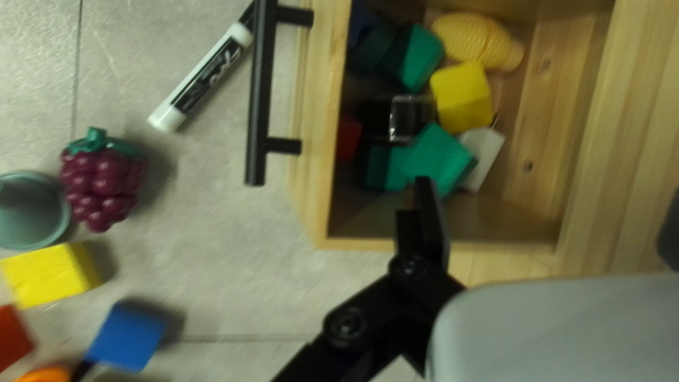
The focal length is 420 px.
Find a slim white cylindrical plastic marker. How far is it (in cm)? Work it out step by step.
Location: (167, 116)
Endpoints: (157, 129), (247, 29)
Apparent span = √((247 − 157)² + (129 − 29)²) = 135 px
Real span ≈ 9.3 cm
Distance from the camera = focal length × real span / apparent span = 420 × 9.3 / 135 = 28.9 cm
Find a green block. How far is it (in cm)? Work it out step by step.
Location: (440, 159)
Endpoints: (412, 143), (459, 182)
Apparent span = √((459 − 412)² + (182 − 143)²) = 61 px
Real span ≈ 4.6 cm
Distance from the camera = focal length × real span / apparent span = 420 × 4.6 / 61 = 31.7 cm
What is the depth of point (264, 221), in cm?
34.4
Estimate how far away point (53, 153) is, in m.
0.287
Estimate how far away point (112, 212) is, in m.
0.276
